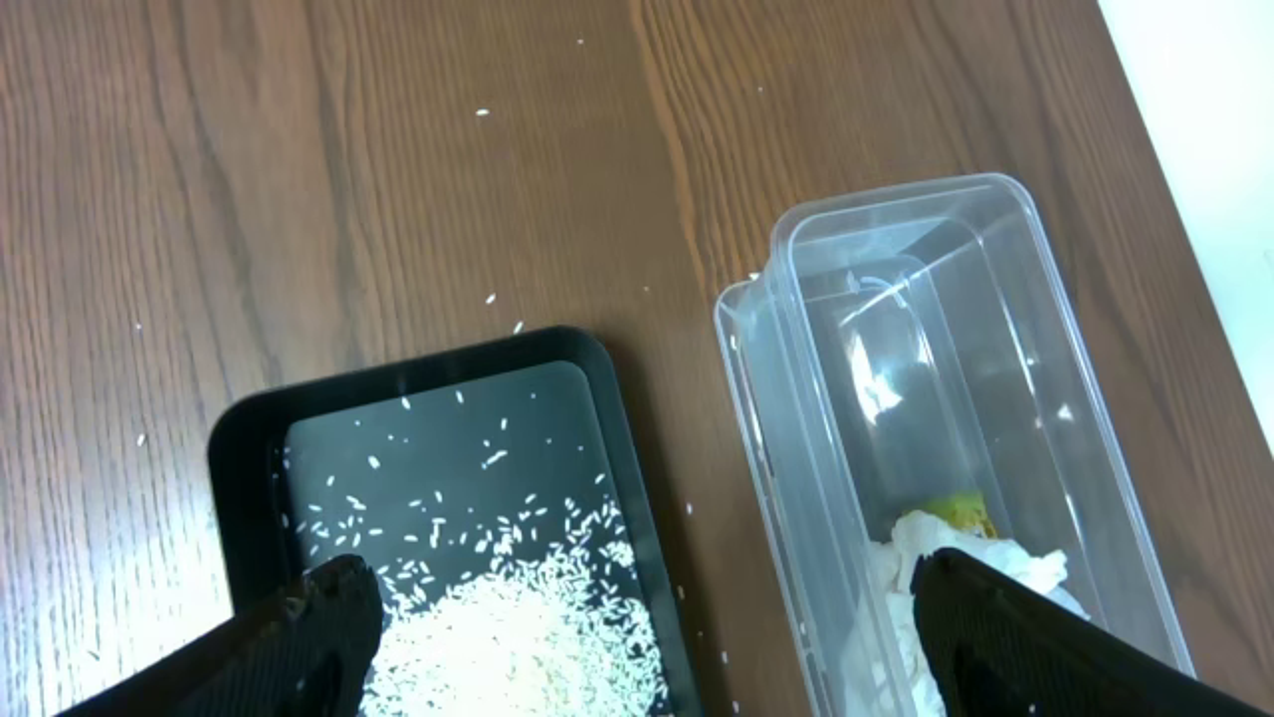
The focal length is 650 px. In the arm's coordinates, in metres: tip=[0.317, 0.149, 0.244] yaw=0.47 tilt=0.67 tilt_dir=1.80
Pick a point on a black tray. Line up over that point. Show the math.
Black tray: pixel (303, 435)
Where the gripper would land: (547, 514)
Error right in the picture ≈ -0.124 m
Error up in the picture ≈ 0.038 m
Picture right, in the arm's axes = (cos(yaw), sin(yaw)) = (cos(0.47), sin(0.47)) = (0.892, 0.453)
Picture up, in the arm's axes = (-sin(yaw), cos(yaw)) = (-0.453, 0.892)
Move = error right × picture right + error up × picture up = -0.124 × (0.892, 0.453) + 0.038 × (-0.453, 0.892) = (-0.128, -0.022) m
Target = tip + move = (0.317, 0.149) + (-0.128, -0.022) = (0.189, 0.127) m
Length of the move = √((-0.128)² + (-0.022)²) = 0.130 m
Lined up before moving (within 0.02 m)? 0.130 ≥ 0.02, so no
